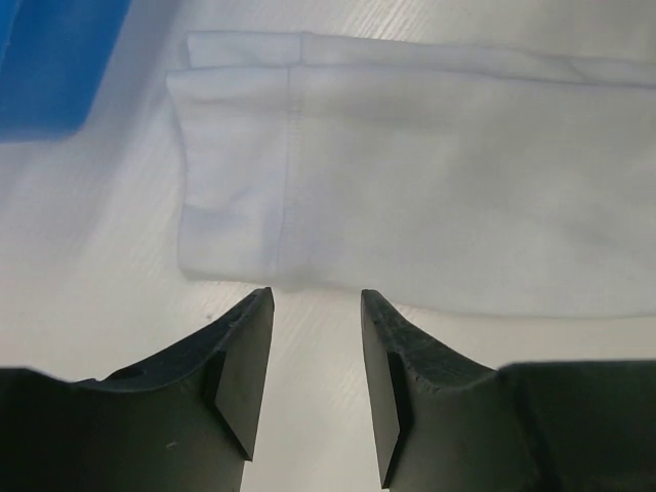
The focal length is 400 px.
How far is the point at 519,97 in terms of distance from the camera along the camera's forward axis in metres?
0.250

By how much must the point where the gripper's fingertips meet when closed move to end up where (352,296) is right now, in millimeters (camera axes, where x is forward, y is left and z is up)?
(117, -20, -14)

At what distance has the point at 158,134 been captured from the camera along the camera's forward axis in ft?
0.806

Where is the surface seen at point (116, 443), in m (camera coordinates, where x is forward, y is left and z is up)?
(0.048, 0.026, -0.023)

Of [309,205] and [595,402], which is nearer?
[595,402]

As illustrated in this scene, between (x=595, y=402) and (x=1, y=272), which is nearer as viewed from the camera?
(x=595, y=402)

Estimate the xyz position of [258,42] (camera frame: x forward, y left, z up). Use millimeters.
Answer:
(239, 43, 125)

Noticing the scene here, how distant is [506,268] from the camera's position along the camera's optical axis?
26.8 centimetres

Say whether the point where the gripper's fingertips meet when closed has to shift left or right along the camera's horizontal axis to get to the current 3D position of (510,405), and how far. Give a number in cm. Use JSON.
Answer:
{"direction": "right", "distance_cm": 2.1}

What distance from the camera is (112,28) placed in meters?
0.222

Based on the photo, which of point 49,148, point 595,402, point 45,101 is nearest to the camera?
point 595,402

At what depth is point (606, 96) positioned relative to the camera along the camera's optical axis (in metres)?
0.253

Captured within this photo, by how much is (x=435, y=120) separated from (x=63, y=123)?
21.3cm

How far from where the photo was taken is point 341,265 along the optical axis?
0.263 meters

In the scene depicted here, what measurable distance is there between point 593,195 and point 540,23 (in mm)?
114

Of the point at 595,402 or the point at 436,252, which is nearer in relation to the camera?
the point at 595,402

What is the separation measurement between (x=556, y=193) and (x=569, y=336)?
0.102 metres

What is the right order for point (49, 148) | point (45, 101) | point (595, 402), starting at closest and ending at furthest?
point (595, 402) < point (45, 101) < point (49, 148)

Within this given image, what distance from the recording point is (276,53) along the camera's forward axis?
0.241 m

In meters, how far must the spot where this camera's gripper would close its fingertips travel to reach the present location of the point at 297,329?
0.126

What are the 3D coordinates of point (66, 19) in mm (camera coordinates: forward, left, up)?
(174, 116, 102)

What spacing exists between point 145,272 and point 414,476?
23.5cm

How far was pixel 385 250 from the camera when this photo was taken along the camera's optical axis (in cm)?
26.3

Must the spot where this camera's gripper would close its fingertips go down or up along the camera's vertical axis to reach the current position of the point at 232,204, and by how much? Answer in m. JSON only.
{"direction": "up", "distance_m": 0.046}

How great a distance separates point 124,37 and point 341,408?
274 millimetres

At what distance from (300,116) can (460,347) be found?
0.187 metres

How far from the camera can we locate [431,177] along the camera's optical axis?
256 millimetres
